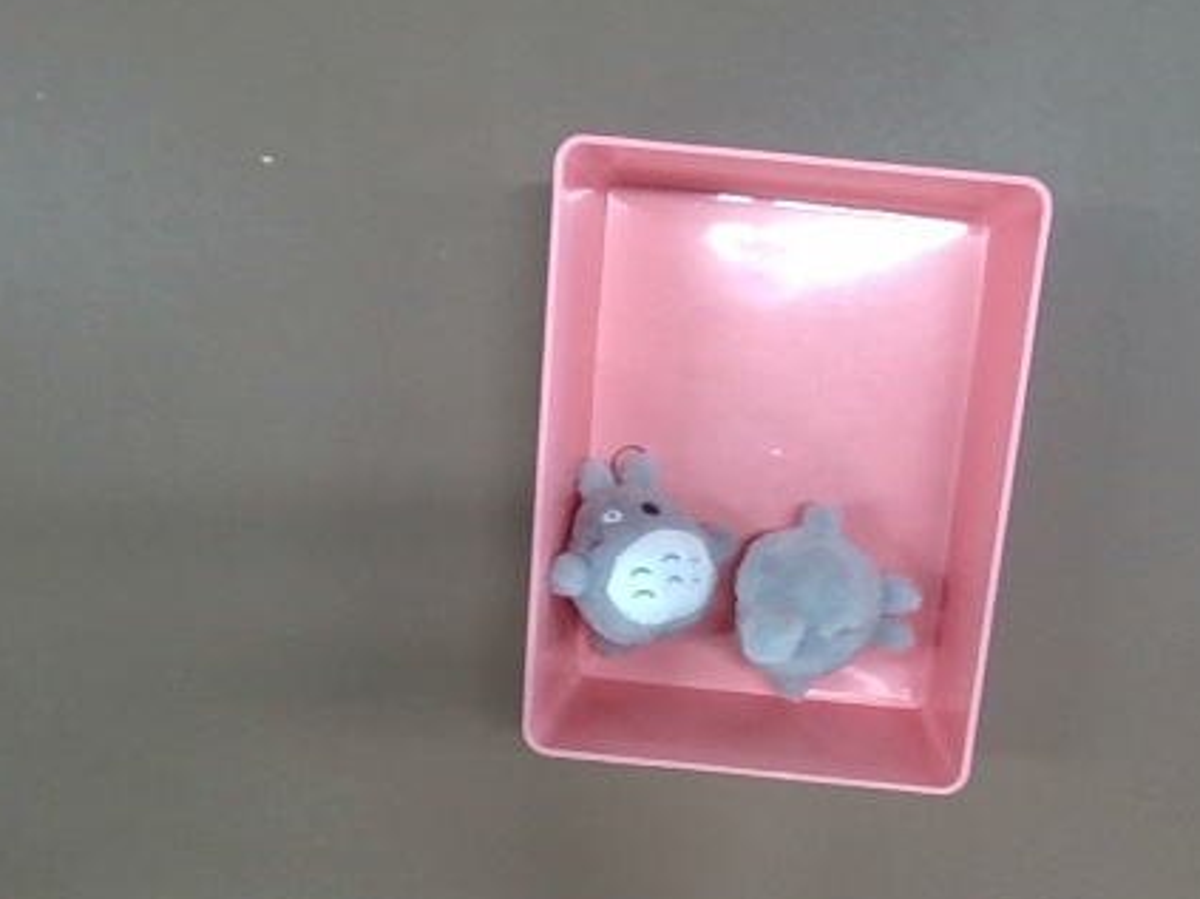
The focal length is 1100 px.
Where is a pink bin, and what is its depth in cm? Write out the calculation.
Pixel: (801, 327)
Endpoints: (541, 444), (1007, 488)
Size in pixels = √((1007 − 541)² + (488 − 444)²) = 468 px
Real size ≈ 24.7 cm
Distance from the camera = focal length × real size ÷ size in pixels = 1100 × 24.7 ÷ 468 = 58.1 cm
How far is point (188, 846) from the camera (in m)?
0.73
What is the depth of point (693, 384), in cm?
65.1
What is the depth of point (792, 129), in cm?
61.7
